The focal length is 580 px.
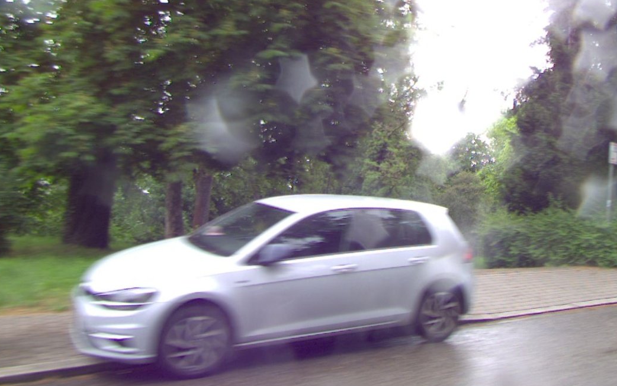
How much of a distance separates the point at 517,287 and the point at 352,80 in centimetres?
425

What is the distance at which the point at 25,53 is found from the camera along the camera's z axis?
12.7 meters

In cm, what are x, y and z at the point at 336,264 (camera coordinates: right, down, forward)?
(28, 66, 561)

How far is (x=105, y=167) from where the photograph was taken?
1599cm

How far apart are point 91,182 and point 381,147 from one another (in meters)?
29.9

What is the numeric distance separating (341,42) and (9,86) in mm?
6862

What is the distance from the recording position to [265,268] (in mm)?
5282

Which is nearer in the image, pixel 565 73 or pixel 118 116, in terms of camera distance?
pixel 118 116

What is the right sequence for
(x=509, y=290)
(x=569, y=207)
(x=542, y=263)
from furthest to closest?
(x=569, y=207)
(x=542, y=263)
(x=509, y=290)

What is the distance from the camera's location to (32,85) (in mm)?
12311

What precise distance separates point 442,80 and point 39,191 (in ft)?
97.2

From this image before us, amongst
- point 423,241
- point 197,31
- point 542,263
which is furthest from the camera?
point 542,263

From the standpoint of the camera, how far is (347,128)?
468 inches

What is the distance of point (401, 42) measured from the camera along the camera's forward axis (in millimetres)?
9529

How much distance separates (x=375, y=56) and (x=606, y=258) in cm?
645

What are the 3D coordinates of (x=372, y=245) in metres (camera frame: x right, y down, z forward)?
(0.64, 0.50, 5.76)

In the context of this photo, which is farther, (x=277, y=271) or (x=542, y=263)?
(x=542, y=263)

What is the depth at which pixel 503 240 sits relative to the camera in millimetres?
13959

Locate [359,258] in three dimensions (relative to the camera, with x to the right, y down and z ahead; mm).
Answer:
(516, 617, 5750)

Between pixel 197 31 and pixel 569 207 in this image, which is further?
pixel 569 207

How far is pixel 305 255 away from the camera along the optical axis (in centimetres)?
553

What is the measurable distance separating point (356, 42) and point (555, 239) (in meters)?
6.39

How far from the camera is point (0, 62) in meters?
11.9
